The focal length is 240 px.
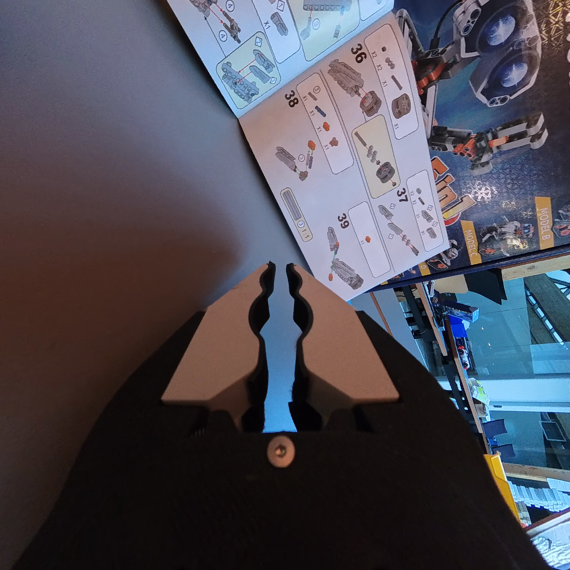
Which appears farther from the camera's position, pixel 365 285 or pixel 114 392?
pixel 365 285

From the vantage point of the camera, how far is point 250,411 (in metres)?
0.127

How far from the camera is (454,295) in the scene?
4482 mm

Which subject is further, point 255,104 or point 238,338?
point 255,104

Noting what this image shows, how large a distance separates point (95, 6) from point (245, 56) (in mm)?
80

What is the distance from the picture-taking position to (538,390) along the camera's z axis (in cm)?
492.4

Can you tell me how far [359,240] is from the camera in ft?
0.700

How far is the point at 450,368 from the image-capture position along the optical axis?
6.998 ft

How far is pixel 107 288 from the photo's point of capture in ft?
0.289

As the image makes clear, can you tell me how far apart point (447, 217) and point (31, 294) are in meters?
0.269

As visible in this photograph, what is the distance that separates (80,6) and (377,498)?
0.205 m

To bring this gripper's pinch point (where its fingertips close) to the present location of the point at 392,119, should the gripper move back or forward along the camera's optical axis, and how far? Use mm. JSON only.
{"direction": "forward", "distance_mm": 24}

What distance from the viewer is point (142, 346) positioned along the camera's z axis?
9.3cm

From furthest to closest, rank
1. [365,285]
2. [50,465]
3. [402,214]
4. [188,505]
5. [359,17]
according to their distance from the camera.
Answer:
[365,285], [402,214], [359,17], [50,465], [188,505]

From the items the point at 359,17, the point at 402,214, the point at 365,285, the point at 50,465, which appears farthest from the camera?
the point at 365,285

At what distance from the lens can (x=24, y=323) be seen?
6.9 centimetres

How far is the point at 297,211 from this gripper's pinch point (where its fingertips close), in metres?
0.069

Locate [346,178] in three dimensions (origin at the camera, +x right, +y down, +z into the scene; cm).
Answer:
(4.9, -8.6, 19.3)

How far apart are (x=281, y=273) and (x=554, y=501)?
6.198m

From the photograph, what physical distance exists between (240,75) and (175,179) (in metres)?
0.099

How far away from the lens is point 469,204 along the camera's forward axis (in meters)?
0.202

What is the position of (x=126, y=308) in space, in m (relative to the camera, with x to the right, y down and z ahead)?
(-0.061, 0.009, 0.092)

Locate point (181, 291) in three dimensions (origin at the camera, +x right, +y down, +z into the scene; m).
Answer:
(-0.048, 0.003, 0.112)

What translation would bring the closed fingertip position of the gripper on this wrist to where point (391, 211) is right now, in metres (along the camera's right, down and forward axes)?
(0.093, -0.050, 0.053)

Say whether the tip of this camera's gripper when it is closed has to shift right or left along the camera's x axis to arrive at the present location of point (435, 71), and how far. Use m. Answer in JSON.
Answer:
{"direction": "right", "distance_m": 0.107}

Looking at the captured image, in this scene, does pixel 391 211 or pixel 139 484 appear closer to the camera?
pixel 139 484

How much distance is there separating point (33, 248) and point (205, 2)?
0.171 metres
